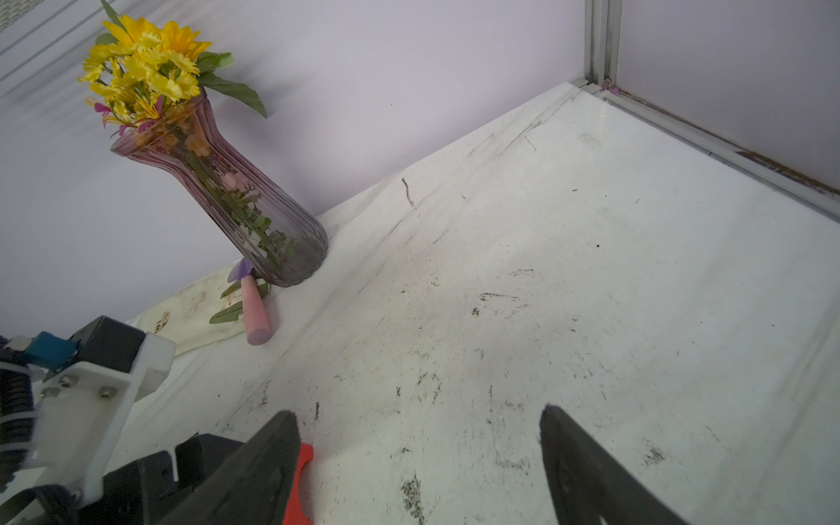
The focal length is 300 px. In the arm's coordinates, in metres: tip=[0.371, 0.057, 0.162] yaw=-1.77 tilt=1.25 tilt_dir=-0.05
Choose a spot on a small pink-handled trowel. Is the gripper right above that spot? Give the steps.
Small pink-handled trowel: at (258, 330)
Where the gripper would land: (505, 486)
Offset right in the image: about -0.248 m
Offset up in the image: about 0.149 m
Image right, in the arm's axes = (cos(yaw), sin(yaw)) = (cos(-1.77), sin(-1.77)) = (-0.198, -0.980)
Image up, in the arm's axes = (-sin(yaw), cos(yaw)) = (0.980, -0.198)
Move = offset right * image right + offset up * image up = -0.248 * (-0.198, -0.980) + 0.149 * (0.980, -0.198) = (0.195, 0.214) m
Target = tip + move = (0.371, 0.057) + (0.195, 0.214) = (0.566, 0.271) m
Distance to move = sqrt(0.195^2 + 0.214^2) = 0.290 m
Lined up (within 0.02 m)? 0.290 >= 0.02, so no
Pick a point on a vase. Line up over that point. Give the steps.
Vase: at (278, 236)
Where the gripper would land: (505, 486)
Offset right in the image: about -0.208 m
Offset up in the image: about 0.235 m
Image right, in the arm's axes = (cos(yaw), sin(yaw)) = (cos(-1.77), sin(-1.77)) = (-0.198, -0.980)
Image up, in the arm's axes = (-sin(yaw), cos(yaw)) = (0.980, -0.198)
Move = offset right * image right + offset up * image up = -0.208 * (-0.198, -0.980) + 0.235 * (0.980, -0.198) = (0.271, 0.157) m
Target = tip + move = (0.371, 0.057) + (0.271, 0.157) = (0.642, 0.214) m
Distance to move = sqrt(0.271^2 + 0.157^2) = 0.313 m
Lined up to begin with (within 0.02 m)? 0.313 >= 0.02, so no
